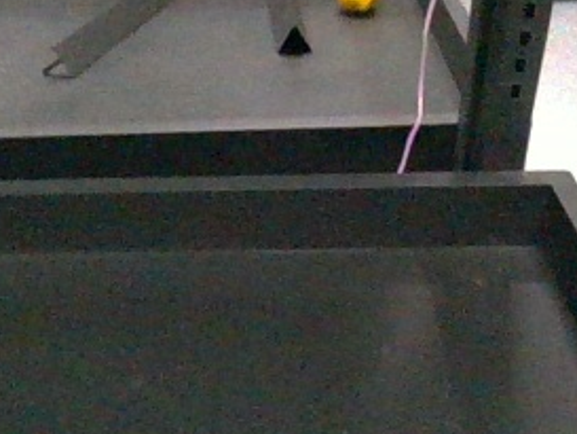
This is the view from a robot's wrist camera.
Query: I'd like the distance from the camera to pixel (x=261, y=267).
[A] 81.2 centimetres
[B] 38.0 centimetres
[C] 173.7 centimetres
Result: A
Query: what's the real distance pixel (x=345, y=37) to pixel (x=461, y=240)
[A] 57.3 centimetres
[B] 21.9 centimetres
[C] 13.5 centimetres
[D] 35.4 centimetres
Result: A
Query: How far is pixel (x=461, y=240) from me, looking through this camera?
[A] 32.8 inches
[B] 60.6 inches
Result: A
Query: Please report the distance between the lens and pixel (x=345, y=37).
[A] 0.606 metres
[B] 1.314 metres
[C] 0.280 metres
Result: B
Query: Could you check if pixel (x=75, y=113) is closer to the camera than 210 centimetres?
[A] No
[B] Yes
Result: B
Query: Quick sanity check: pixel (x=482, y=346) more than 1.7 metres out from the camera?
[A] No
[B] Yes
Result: A
